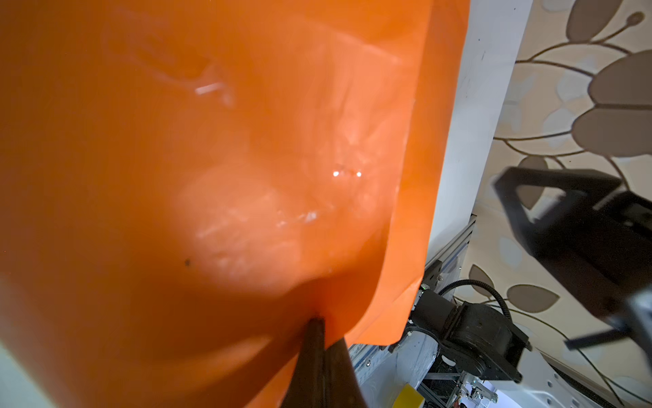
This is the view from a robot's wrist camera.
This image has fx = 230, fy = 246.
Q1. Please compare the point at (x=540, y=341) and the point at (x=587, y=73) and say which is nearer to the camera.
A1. the point at (x=587, y=73)

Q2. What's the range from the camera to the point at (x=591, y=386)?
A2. about 51.1 centimetres

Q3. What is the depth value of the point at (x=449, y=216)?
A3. about 42.5 centimetres

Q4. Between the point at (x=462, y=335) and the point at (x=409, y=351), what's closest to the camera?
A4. the point at (x=462, y=335)

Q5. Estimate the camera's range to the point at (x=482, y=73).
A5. about 32.4 centimetres

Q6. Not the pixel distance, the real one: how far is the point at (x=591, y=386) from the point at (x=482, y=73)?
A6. about 70.1 centimetres

